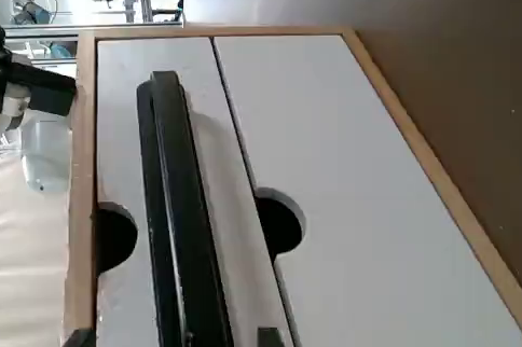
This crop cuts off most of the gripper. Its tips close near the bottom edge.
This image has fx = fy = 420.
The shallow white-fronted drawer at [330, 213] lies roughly 103 millimeters from the fingertips.
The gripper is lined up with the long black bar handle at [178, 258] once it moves 0 millimeters to the right and 31 millimeters up.
